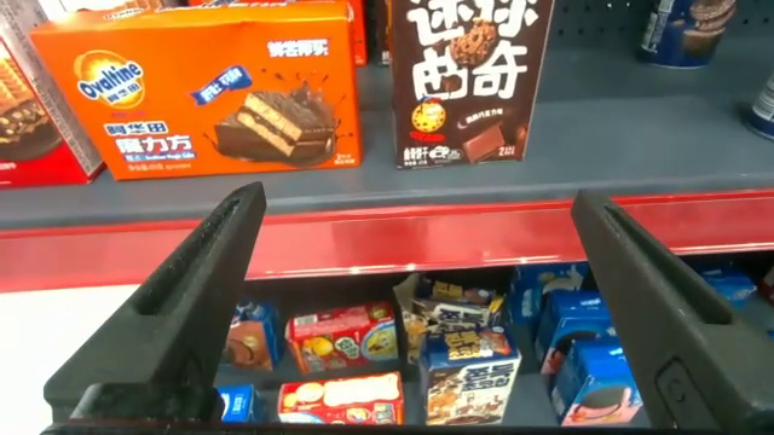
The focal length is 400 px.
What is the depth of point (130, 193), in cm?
27.8
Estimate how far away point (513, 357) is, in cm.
46.0
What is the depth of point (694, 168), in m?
0.274
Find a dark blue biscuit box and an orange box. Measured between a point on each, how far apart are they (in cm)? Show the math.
Dark blue biscuit box: at (595, 393), depth ≈ 49.4 cm
Orange box: at (208, 90), depth ≈ 24.3 cm
Offset in the image plane ≈ 47.2 cm
Depth offset = 49.4 - 24.3 = 25.1 cm
Straight-line distance = √(offset in the image plane² + depth offset²) = √(47.2² + 25.1²) = 53.5 cm
